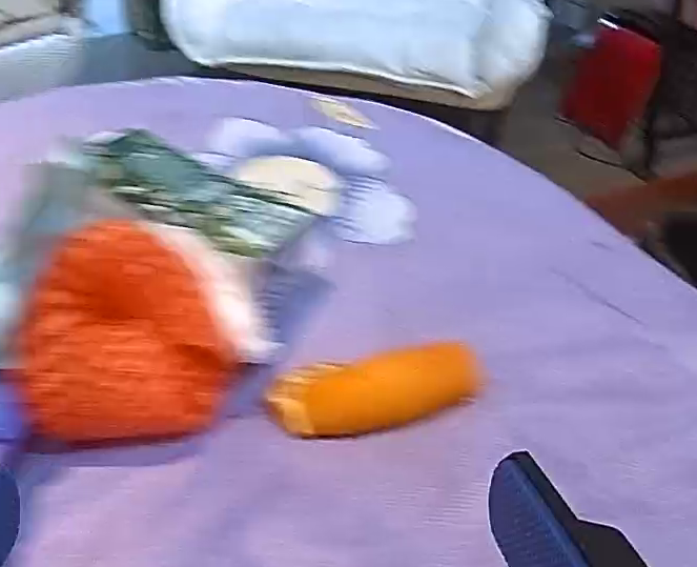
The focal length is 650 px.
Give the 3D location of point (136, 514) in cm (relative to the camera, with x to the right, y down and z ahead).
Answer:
(-6.9, 7.7, 19.6)

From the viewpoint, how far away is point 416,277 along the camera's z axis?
311 mm

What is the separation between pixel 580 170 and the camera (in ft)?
5.087

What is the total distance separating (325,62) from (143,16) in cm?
120.2

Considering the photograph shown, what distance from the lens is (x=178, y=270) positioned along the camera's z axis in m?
0.225

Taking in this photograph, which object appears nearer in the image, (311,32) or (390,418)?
(390,418)

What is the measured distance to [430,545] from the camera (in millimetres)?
190

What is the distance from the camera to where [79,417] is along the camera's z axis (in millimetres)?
197

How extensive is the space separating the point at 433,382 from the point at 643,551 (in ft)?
0.336

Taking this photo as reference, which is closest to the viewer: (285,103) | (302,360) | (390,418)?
(390,418)

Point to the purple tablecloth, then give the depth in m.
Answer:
[568,294], 0.301 m

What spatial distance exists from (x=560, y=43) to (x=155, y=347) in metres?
2.664

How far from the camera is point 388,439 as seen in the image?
23.3 centimetres

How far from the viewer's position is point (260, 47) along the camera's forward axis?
1204mm

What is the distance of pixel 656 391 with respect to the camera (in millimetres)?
247

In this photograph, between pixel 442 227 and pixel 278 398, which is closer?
pixel 278 398

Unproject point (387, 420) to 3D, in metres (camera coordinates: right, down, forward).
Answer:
(0.015, 0.050, 0.236)

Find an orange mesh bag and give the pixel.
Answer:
(121, 336)

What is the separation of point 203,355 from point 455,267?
0.468ft
